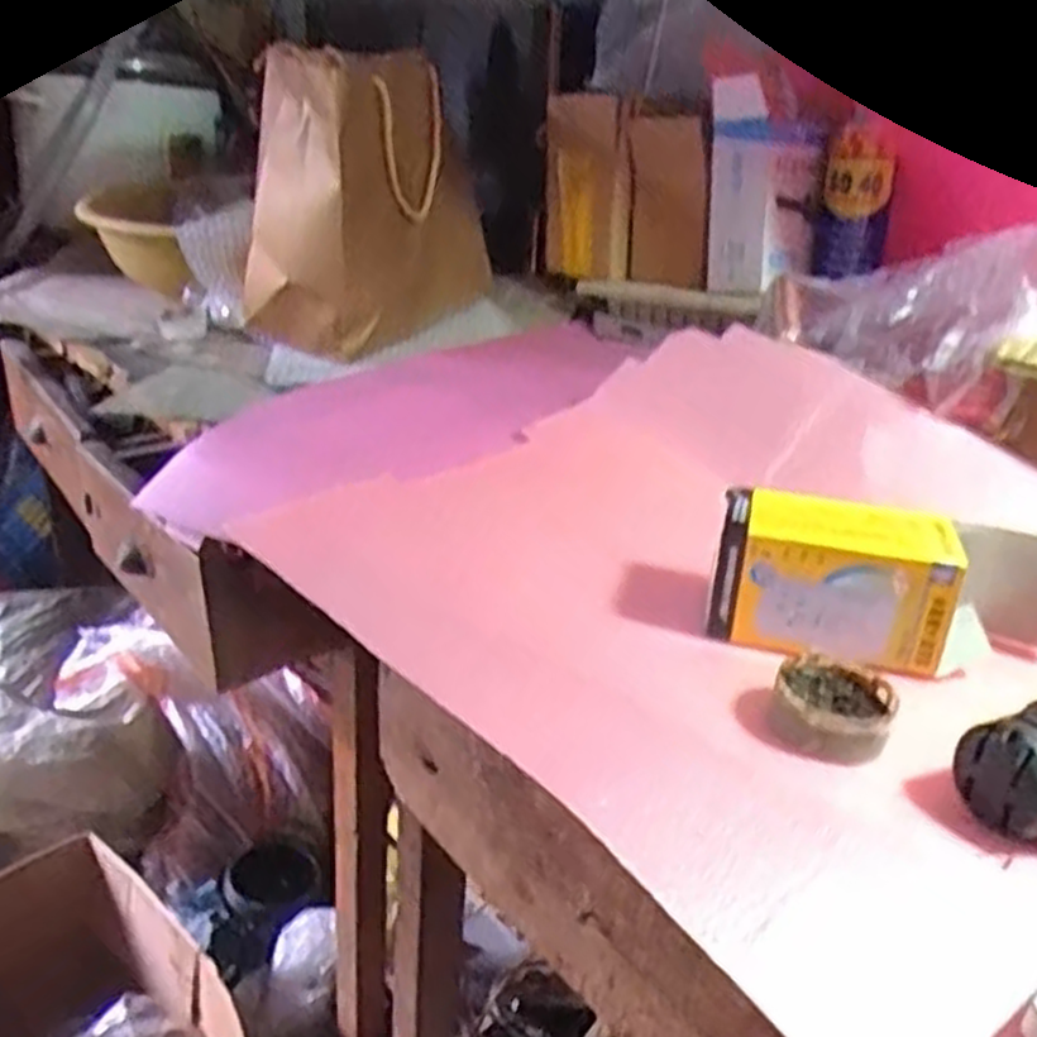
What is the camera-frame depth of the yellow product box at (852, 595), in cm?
51.5
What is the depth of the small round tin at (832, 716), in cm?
44.7
